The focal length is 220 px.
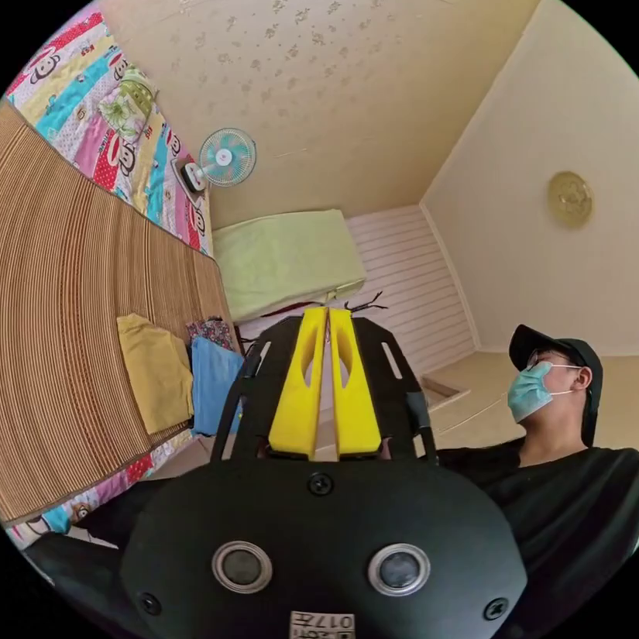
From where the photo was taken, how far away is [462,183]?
201.1 cm

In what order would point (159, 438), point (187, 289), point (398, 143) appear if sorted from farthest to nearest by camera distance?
point (398, 143) → point (187, 289) → point (159, 438)

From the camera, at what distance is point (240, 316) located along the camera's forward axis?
7.497 ft

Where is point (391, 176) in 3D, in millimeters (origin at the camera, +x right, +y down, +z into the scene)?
(855, -1724, 2209)

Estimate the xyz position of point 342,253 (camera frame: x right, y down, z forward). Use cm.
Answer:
(27.4, -78.7, 252.5)

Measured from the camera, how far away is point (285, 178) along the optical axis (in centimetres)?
184.6

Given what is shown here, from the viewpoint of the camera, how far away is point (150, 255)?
0.741 metres

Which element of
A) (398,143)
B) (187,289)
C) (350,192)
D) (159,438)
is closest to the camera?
(159,438)

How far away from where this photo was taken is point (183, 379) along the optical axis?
696mm

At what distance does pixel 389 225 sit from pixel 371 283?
0.957 metres

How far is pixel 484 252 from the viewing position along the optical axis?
7.176ft

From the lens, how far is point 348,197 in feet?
8.006

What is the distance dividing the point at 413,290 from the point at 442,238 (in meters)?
0.998

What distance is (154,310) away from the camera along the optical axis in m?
0.721

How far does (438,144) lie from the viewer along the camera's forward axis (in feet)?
5.623

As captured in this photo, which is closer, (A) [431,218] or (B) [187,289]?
(B) [187,289]

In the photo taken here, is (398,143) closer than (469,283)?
Yes

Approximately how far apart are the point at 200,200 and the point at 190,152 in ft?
1.363

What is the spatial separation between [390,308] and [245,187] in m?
2.290

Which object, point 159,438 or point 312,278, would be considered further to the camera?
point 312,278

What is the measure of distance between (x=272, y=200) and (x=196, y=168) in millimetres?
1029

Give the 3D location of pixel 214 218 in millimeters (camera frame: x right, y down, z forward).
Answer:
(-1122, -1055, 2005)

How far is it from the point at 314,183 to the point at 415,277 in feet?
6.189
